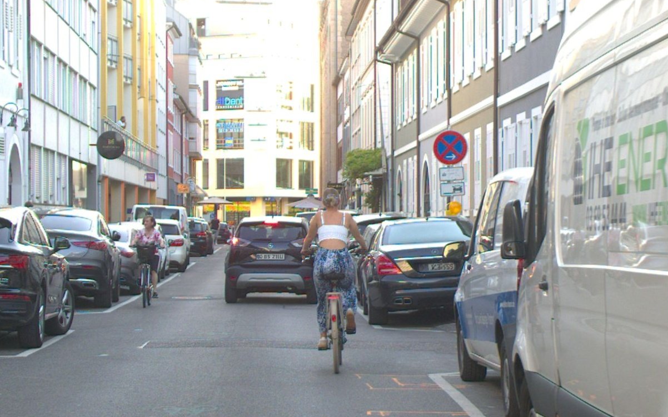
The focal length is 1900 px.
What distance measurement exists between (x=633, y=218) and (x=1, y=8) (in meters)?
36.7

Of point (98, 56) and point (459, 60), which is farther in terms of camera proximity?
point (98, 56)

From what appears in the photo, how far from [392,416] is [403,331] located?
459 inches

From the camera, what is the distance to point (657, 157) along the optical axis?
6587mm

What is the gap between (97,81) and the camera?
64971 mm

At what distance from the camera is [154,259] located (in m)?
32.6

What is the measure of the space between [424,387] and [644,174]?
1014 centimetres

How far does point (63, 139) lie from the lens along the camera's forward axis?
53.2 m

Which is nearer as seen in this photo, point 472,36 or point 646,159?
point 646,159

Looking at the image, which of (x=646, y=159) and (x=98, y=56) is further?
(x=98, y=56)

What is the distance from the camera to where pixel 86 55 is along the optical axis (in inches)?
2339

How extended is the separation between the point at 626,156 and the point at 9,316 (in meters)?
14.5

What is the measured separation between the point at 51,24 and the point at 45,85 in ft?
7.16

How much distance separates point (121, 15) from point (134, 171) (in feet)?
23.5

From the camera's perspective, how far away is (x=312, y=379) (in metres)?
17.8

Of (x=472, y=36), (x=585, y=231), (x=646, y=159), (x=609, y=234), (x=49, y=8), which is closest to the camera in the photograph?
(x=646, y=159)

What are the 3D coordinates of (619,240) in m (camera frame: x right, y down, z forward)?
(1.09, 0.12, 7.29)

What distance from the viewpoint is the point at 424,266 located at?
26.3m

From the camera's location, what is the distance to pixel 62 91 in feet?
178

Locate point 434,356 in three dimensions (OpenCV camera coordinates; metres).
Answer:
(1.12, 1.65, 21.34)

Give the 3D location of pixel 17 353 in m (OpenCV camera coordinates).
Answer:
(-3.54, 1.62, 21.19)

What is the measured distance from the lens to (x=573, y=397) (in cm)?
888

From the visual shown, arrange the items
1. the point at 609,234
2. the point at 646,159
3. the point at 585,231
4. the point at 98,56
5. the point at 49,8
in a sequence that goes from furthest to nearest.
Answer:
1. the point at 98,56
2. the point at 49,8
3. the point at 585,231
4. the point at 609,234
5. the point at 646,159
